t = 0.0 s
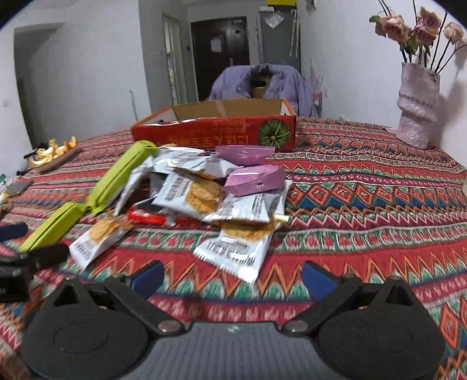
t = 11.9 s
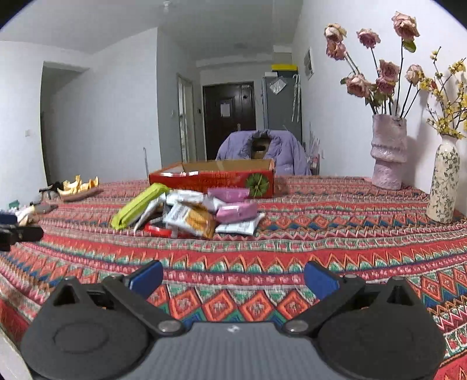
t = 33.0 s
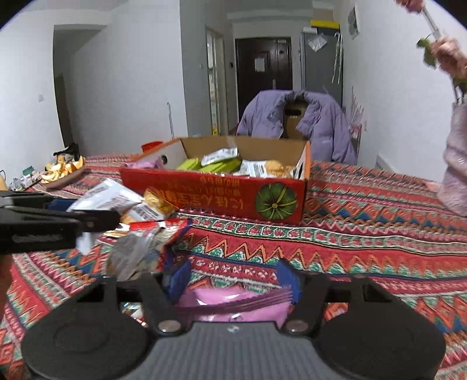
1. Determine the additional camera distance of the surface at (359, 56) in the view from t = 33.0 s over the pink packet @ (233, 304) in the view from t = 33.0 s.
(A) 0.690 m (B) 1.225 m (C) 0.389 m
B
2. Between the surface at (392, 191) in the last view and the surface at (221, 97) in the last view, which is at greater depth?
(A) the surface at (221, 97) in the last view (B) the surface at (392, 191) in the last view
A
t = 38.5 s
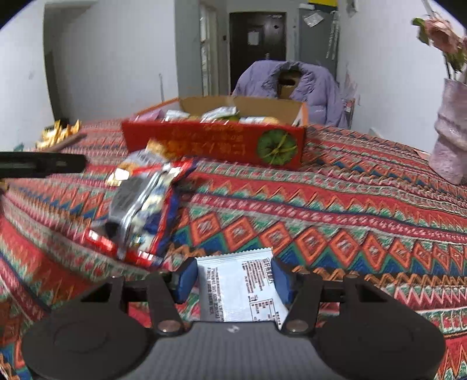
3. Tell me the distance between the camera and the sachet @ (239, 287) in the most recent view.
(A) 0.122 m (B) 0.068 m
A
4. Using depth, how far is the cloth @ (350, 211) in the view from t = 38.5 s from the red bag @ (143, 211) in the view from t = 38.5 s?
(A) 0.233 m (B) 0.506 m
A
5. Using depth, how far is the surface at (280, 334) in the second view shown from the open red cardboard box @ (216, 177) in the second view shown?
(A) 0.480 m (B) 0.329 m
A
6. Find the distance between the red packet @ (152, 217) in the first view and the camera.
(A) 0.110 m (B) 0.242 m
B
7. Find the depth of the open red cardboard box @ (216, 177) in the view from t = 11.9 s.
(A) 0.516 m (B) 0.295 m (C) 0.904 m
A
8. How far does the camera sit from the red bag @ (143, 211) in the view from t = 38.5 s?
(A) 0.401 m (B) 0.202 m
B
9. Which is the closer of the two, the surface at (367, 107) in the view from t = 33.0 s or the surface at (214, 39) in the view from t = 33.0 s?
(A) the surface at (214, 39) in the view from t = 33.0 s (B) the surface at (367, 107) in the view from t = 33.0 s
B
